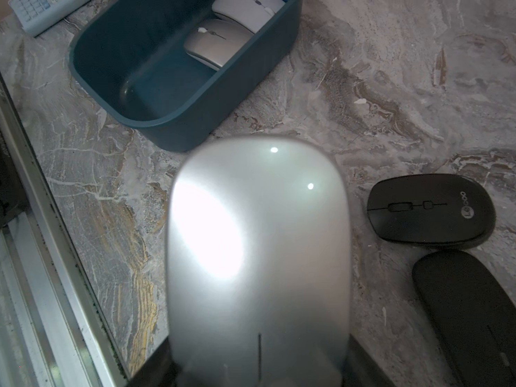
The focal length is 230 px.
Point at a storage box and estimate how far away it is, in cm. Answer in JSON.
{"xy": [157, 126], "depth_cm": 19.7}
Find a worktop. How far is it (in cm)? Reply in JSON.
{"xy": [409, 90], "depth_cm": 25.1}
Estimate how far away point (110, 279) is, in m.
0.229
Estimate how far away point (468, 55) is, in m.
0.255
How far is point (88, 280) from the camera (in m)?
0.234
